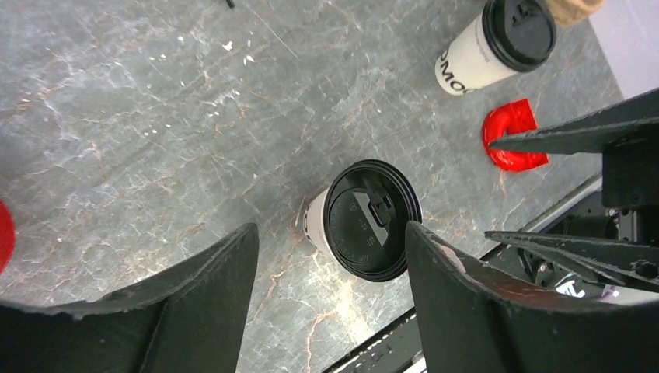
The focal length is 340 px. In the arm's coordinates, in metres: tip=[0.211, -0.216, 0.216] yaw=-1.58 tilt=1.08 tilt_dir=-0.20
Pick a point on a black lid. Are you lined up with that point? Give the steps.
Black lid: pixel (371, 202)
Going straight down, the gripper lands at: (265, 238)
Gap right in the picture ≈ 0.067 m
Gap up in the picture ≈ 0.026 m
Picture right, in the arm's axes = (cos(yaw), sin(yaw)) = (cos(-1.58), sin(-1.58)) = (-0.009, -1.000)
Picture up, in the arm's axes = (-sin(yaw), cos(yaw)) = (1.000, -0.009)
Move = gap right × picture right + gap up × picture up = 0.067 × (-0.009, -1.000) + 0.026 × (1.000, -0.009) = (0.025, -0.067) m
Goal = tip + move = (0.211, -0.216) + (0.025, -0.067) = (0.236, -0.283) m
Distance to move = √(0.025² + (-0.067)²) = 0.072 m
Lined up (within 0.02 m)? 0.072 ≥ 0.02, so no
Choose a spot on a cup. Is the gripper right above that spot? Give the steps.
Cup: pixel (502, 47)
Going straight down, the gripper lands at: (265, 238)
Gap right in the picture ≈ 0.218 m
Gap up in the picture ≈ 0.190 m
Picture right, in the arm's axes = (cos(yaw), sin(yaw)) = (cos(-1.58), sin(-1.58)) = (-0.009, -1.000)
Picture up, in the arm's axes = (-sin(yaw), cos(yaw)) = (1.000, -0.009)
Move = gap right × picture right + gap up × picture up = 0.218 × (-0.009, -1.000) + 0.190 × (1.000, -0.009) = (0.188, -0.220) m
Goal = tip + move = (0.211, -0.216) + (0.188, -0.220) = (0.399, -0.436) m
Distance to move = √(0.188² + (-0.220)²) = 0.289 m
Lined up (within 0.02 m)? 0.289 ≥ 0.02, so no
